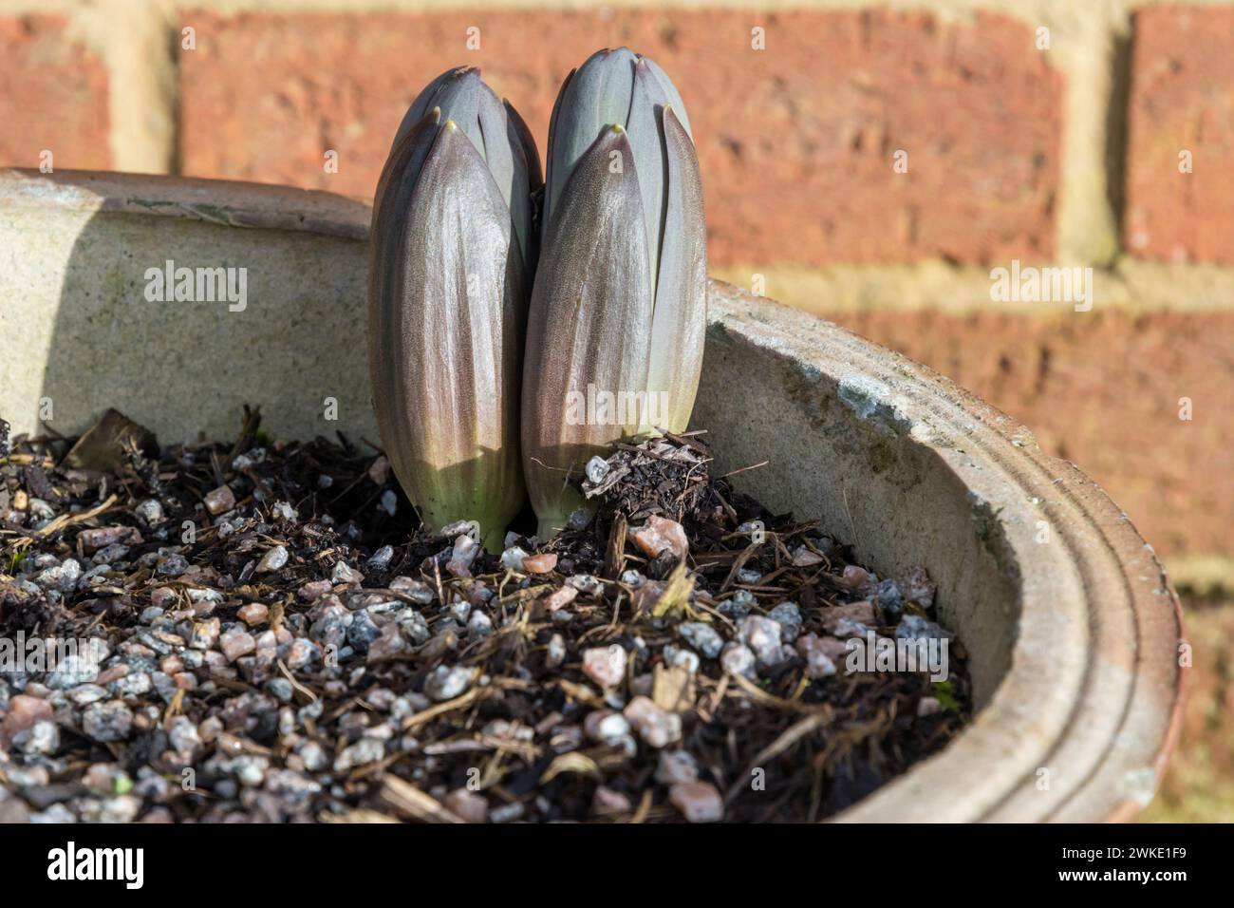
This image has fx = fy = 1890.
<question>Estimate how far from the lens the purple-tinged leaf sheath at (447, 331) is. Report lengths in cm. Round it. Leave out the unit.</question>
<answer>33</answer>
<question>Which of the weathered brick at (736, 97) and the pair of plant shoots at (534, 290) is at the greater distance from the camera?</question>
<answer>weathered brick</answer>
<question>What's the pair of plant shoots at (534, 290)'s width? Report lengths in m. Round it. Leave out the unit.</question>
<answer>0.06</answer>
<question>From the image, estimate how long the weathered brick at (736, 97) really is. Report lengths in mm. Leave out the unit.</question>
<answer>215</answer>
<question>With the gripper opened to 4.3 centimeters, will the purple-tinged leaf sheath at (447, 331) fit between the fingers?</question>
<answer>yes</answer>
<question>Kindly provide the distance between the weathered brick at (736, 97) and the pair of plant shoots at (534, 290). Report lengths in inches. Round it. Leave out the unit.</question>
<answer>6</answer>
